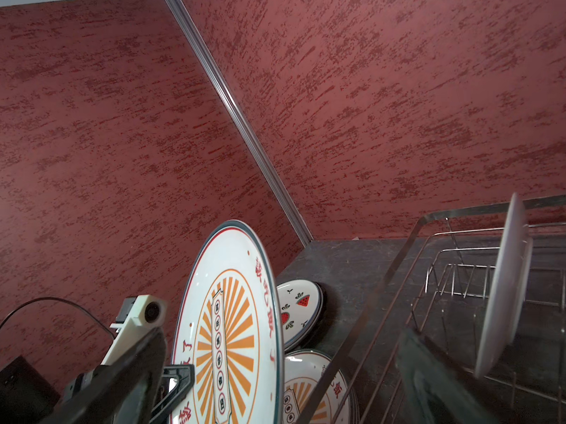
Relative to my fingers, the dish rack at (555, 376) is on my right.
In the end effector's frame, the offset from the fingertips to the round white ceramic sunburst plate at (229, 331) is 3.5 cm left, 7.2 cm down and 5.9 cm forward.
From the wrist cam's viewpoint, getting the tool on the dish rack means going down.
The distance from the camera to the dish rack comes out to 24.2 cm.
